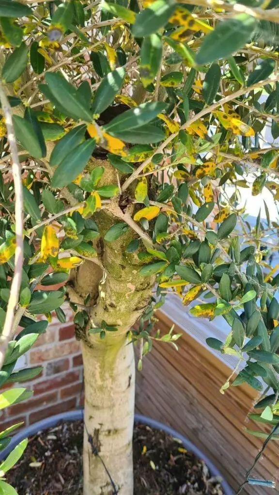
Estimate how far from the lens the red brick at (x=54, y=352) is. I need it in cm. 189.4 centimetres
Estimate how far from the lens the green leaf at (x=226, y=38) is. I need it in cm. 41.6 centimetres
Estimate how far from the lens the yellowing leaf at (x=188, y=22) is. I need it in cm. 48.4 centimetres
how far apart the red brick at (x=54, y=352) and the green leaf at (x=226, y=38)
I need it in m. 1.626 metres
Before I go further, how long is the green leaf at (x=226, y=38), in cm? 5.9 centimetres
